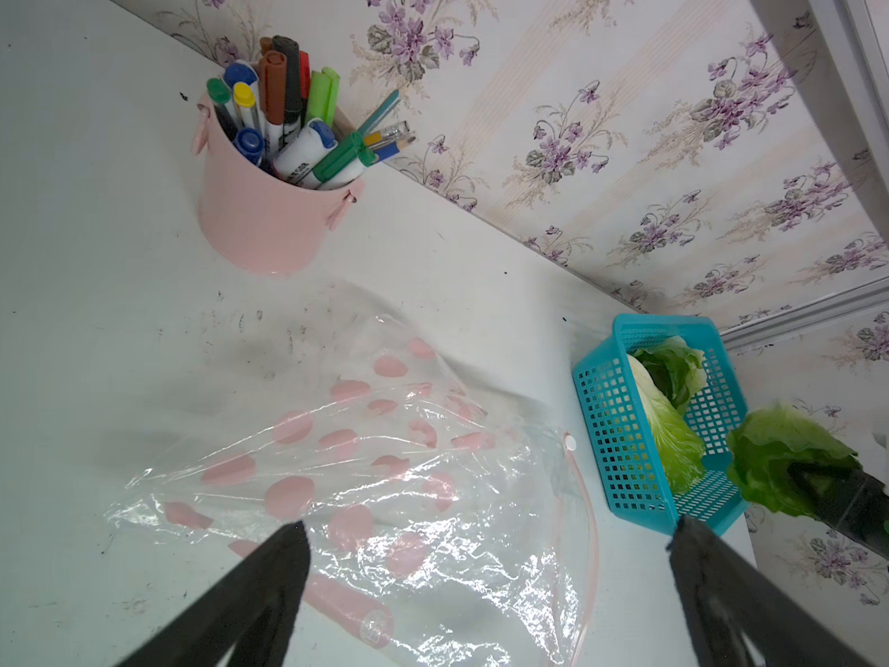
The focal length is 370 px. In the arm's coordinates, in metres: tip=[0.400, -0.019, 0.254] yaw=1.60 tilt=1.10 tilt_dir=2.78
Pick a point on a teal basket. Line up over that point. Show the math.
Teal basket: at (642, 501)
Where the gripper would land: (287, 544)
Offset right in the picture: about 0.362 m
Offset up in the picture: about 0.041 m
Picture right, in the arm's axes = (cos(yaw), sin(yaw)) = (cos(1.60), sin(1.60)) = (-0.029, 1.000)
Picture up, in the arm's axes = (-sin(yaw), cos(yaw)) = (-1.000, -0.029)
Move = offset right * picture right + offset up * picture up = 0.362 * (-0.029, 1.000) + 0.041 * (-1.000, -0.029) = (-0.051, 0.361) m
New position = tip + move = (0.400, -0.019) + (-0.051, 0.361) = (0.349, 0.342) m
Length of the move = sqrt((-0.051)^2 + 0.361^2) = 0.365 m
Lined up before moving (within 0.02 m)? 0.365 >= 0.02, so no
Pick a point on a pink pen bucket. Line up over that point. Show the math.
Pink pen bucket: at (268, 220)
Where the gripper would land: (287, 544)
Offset right in the picture: about -0.074 m
Offset up in the picture: about 0.183 m
Picture right, in the arm's axes = (cos(yaw), sin(yaw)) = (cos(1.60), sin(1.60)) = (-0.029, 1.000)
Picture up, in the arm's axes = (-sin(yaw), cos(yaw)) = (-1.000, -0.029)
Move = offset right * picture right + offset up * picture up = -0.074 * (-0.029, 1.000) + 0.183 * (-1.000, -0.029) = (-0.181, -0.079) m
New position = tip + move = (0.400, -0.019) + (-0.181, -0.079) = (0.219, -0.098) m
Length of the move = sqrt((-0.181)^2 + (-0.079)^2) = 0.197 m
Lined up before moving (within 0.02 m)? 0.197 >= 0.02, so no
